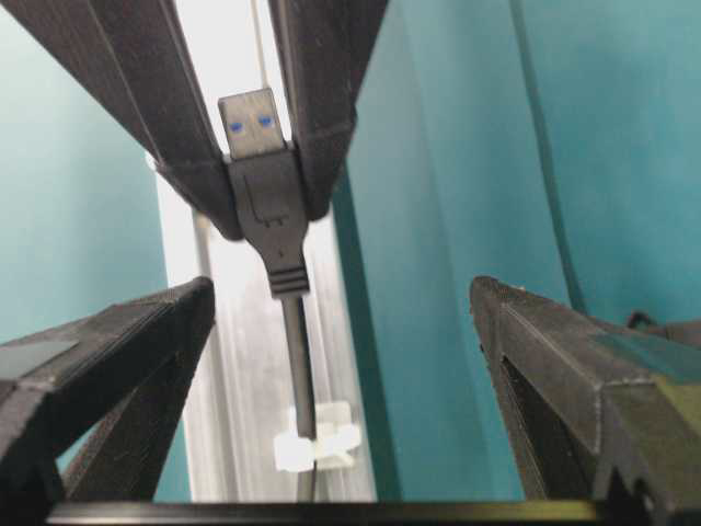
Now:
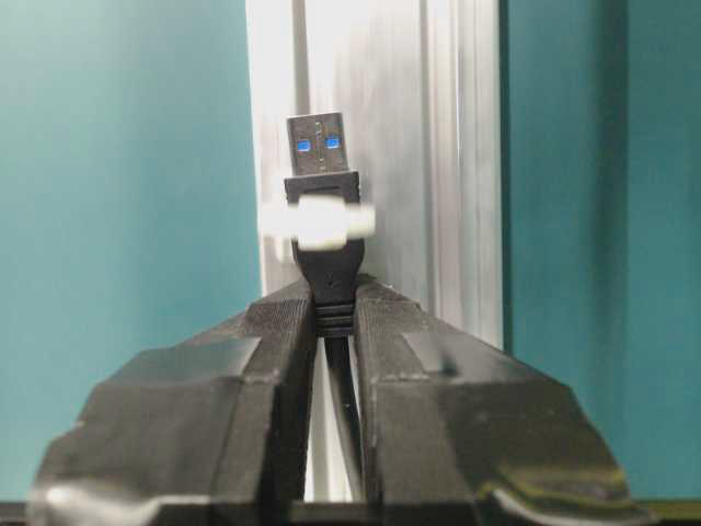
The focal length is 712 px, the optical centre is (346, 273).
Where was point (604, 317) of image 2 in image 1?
[430, 225]
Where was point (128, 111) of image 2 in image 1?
[76, 122]
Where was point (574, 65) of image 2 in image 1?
[378, 62]
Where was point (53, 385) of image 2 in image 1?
[21, 317]
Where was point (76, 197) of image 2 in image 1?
[39, 182]
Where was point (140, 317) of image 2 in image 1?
[86, 260]
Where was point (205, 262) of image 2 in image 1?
[132, 216]
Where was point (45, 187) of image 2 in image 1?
[18, 177]
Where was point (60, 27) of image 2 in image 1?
[29, 76]
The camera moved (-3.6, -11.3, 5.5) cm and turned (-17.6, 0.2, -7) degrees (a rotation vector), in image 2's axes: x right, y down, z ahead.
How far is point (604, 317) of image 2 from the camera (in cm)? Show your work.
In image 1: (430, 225)
Lens distortion: small
With the camera's turn undone = (430, 225) rotated by (17.6, -0.2, 7) degrees = (453, 5)
Shift in y = 5 - 317 = -312 px
Pixels from centre = 5 - 273 = -268 px
Depth = (focal length × move down - pixels from centre × move ahead) / shift = (712 × (-11.3) - (-268) × 5.5) / (-312) = (-8045.6 - (-1474)) / (-312) = -6571.6 / (-312) = 21.1 cm
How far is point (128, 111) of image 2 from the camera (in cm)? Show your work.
In image 1: (76, 122)
Lens distortion: small
With the camera's turn undone = (76, 122) rotated by (17.6, -0.2, 7) degrees = (75, -170)
Shift in y = -170 - 111 = -281 px
Pixels from centre = -170 - 273 = -443 px
Depth = (focal length × move down - pixels from centre × move ahead) / shift = (712 × (-11.3) - (-443) × 5.5) / (-281) = (-8045.6 - (-2436.5)) / (-281) = -5609.1 / (-281) = 20.0 cm
